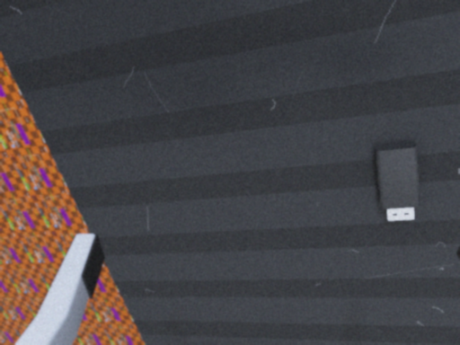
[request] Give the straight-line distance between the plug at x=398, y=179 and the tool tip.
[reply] Distance from the claw tips to the plug at x=398, y=179 is estimated at 12.9 cm.
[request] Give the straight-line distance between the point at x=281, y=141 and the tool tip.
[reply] Distance from the claw tips to the point at x=281, y=141 is estimated at 12.3 cm.
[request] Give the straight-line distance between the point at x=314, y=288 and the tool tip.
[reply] Distance from the claw tips to the point at x=314, y=288 is estimated at 18.3 cm.
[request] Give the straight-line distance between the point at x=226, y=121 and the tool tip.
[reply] Distance from the claw tips to the point at x=226, y=121 is estimated at 12.8 cm.
